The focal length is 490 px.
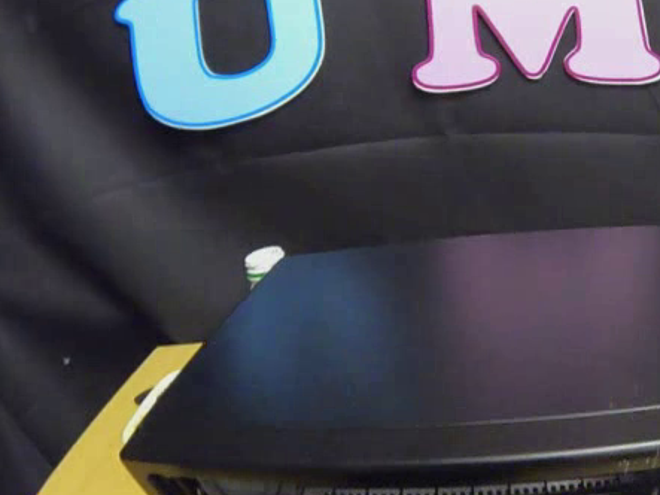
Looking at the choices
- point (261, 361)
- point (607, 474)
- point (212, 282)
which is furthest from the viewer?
point (212, 282)

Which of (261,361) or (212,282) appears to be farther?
(212,282)

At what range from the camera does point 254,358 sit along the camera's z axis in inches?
9.46

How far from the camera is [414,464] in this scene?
0.469 feet

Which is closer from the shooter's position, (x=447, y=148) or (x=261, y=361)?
(x=261, y=361)

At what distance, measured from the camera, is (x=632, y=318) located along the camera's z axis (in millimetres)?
190

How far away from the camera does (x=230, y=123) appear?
671 mm

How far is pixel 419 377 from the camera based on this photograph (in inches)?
7.43

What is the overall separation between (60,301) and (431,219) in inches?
25.45

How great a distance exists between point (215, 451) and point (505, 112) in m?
0.598

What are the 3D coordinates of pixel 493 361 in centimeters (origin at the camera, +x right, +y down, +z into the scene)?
(6.6, 5.3, 18.7)

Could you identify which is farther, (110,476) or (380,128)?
(380,128)

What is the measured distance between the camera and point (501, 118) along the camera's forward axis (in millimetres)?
616

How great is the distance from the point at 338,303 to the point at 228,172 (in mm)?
477

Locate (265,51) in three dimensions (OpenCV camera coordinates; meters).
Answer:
(-0.107, -0.311, 0.628)

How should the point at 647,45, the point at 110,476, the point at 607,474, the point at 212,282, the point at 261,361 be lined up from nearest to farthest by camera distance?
1. the point at 607,474
2. the point at 261,361
3. the point at 110,476
4. the point at 647,45
5. the point at 212,282

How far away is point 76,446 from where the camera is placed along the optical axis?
1.619 ft

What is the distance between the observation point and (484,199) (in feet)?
2.159

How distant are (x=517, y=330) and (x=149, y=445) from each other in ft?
0.583

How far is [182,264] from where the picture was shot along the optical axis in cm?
76.0

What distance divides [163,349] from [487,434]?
70.8 centimetres

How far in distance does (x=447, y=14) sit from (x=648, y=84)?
30.3 cm

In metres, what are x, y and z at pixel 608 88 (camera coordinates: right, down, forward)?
(0.360, -0.275, 0.571)
